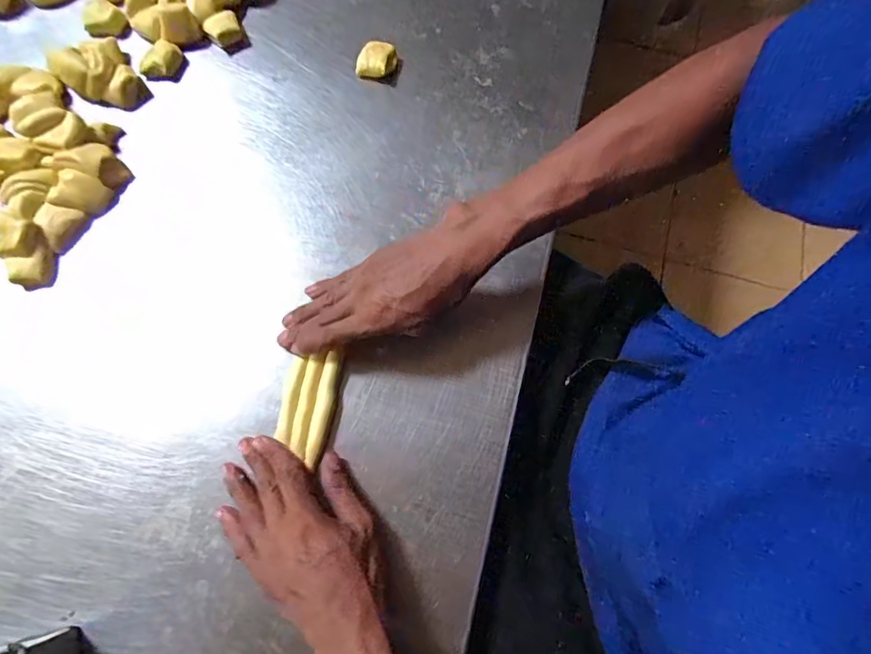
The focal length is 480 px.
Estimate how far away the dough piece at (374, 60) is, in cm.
52.8
